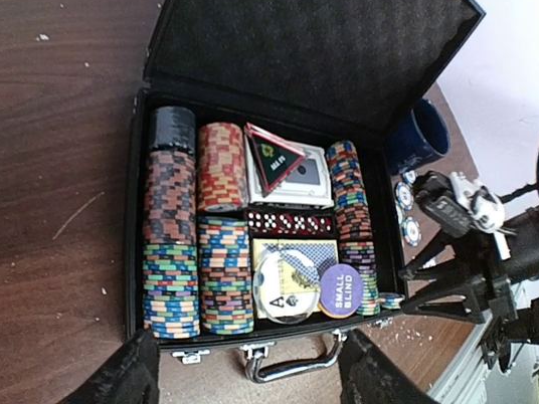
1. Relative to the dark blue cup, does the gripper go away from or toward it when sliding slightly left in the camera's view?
away from
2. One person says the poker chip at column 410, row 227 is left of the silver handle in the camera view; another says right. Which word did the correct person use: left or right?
right
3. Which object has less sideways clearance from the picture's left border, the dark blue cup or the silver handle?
the silver handle
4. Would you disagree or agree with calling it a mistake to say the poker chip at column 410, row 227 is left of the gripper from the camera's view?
agree
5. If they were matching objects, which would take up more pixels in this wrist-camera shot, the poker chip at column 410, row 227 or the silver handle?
the silver handle
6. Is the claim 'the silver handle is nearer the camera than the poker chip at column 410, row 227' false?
no
